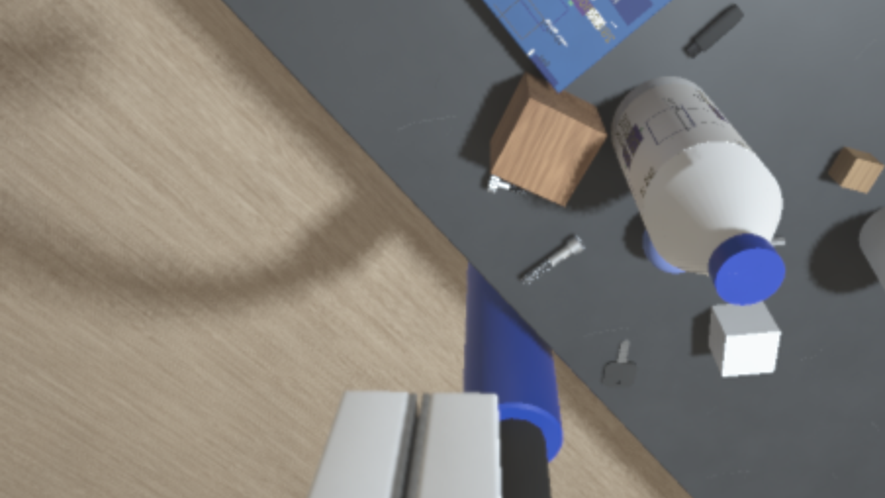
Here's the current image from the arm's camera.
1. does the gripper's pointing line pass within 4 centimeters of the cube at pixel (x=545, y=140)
Nope.
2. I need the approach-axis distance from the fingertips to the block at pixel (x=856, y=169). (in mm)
349 millimeters.
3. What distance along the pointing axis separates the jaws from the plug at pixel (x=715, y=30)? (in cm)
36.1 centimeters.
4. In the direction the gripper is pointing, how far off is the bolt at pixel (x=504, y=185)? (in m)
0.352 meters.
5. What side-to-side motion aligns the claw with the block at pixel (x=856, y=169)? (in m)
Right: 0.239 meters.
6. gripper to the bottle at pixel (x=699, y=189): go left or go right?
Right.
